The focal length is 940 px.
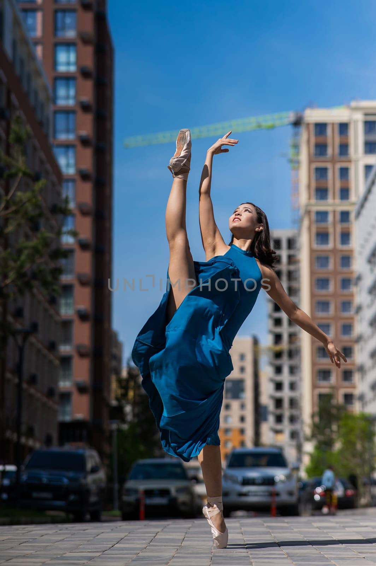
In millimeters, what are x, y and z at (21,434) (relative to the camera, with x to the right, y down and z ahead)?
(-6042, 5478, 34250)

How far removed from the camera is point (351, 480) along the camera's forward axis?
4600 centimetres

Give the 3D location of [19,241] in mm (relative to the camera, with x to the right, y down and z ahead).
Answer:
(-3847, -959, 21625)

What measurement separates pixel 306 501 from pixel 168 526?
25589 millimetres

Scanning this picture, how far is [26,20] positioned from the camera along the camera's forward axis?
78.5 m

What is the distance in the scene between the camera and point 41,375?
2299 inches

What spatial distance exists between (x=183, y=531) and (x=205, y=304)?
8.87 feet

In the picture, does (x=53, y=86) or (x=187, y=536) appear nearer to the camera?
(x=187, y=536)

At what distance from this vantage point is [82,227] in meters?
79.2

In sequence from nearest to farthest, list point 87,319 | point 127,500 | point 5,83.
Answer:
point 127,500, point 5,83, point 87,319

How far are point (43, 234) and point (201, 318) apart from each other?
15467mm

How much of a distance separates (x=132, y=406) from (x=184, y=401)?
5951cm

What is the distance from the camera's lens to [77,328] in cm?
7750

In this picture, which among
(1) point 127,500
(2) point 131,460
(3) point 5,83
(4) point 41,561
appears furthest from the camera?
(2) point 131,460

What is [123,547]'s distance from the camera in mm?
6105

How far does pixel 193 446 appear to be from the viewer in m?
5.98

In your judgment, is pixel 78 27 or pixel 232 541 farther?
pixel 78 27

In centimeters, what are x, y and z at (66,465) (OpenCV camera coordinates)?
(-276, 415, 2155)

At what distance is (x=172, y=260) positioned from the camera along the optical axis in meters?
6.24

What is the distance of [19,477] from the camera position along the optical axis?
71.9ft

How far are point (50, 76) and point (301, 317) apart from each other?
2983 inches

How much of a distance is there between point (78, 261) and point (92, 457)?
57193 millimetres

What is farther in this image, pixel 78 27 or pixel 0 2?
pixel 78 27
